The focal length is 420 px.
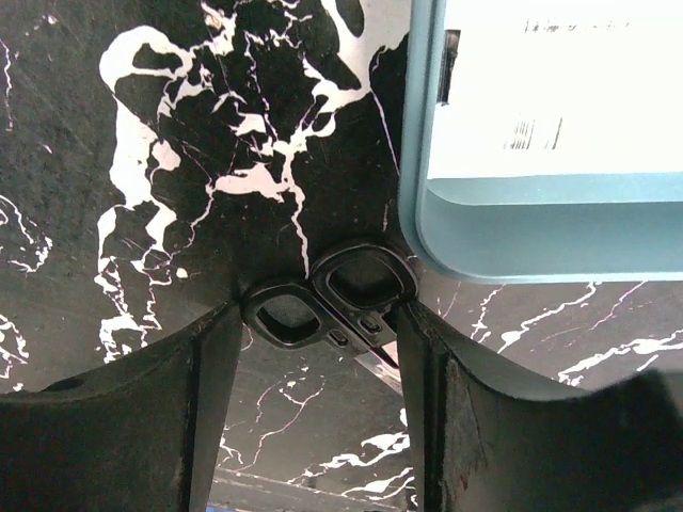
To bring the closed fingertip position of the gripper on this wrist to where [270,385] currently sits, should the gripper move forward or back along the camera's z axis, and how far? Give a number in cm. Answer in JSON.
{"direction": "forward", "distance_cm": 3.4}

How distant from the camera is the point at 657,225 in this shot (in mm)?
110

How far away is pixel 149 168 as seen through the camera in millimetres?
113

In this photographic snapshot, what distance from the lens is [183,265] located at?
0.137 metres

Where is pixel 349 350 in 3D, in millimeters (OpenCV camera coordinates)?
(3, 36, 165)

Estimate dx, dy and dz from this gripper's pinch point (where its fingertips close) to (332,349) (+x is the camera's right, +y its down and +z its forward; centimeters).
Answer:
(0.4, 1.9, 1.7)

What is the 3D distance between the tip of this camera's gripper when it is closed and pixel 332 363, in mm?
35

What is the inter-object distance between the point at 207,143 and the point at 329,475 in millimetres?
213

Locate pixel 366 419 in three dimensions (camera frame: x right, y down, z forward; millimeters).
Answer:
(12, 78, 203)

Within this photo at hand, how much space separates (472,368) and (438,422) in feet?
0.057

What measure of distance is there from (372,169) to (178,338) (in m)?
0.066

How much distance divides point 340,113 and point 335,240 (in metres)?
0.040

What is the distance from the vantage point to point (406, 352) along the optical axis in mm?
128

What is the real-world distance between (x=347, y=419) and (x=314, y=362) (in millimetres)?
50

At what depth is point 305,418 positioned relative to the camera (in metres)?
0.203

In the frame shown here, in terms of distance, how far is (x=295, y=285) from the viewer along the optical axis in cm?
14.0

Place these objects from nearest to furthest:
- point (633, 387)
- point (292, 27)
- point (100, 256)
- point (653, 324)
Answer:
point (633, 387)
point (292, 27)
point (100, 256)
point (653, 324)

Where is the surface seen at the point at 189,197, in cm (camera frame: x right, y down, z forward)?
(-4.4, -1.8, 12.0)

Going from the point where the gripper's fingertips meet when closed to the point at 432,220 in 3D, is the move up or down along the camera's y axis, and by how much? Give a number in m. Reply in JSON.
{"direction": "up", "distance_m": 0.027}

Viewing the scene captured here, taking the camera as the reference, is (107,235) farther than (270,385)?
No

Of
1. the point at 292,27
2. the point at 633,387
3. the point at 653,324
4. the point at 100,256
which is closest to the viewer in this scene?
the point at 633,387

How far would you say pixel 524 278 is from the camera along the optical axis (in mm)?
98

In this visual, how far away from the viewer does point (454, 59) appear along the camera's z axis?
9.1 cm

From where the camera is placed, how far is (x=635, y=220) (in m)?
0.112

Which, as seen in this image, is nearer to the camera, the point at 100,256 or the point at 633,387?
the point at 633,387

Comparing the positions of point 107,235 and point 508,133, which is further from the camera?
point 107,235

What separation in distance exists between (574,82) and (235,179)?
8.6 centimetres
